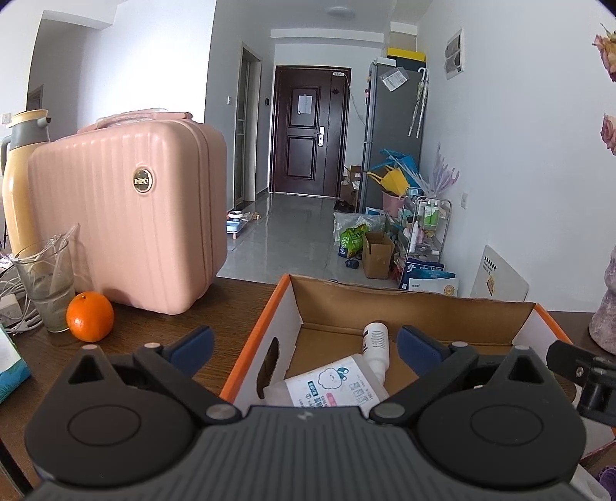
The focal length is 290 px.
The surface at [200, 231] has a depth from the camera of 1 ft.
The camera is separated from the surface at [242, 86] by 10 ft.
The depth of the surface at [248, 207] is 12 ft.
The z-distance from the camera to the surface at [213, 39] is 6 ft.
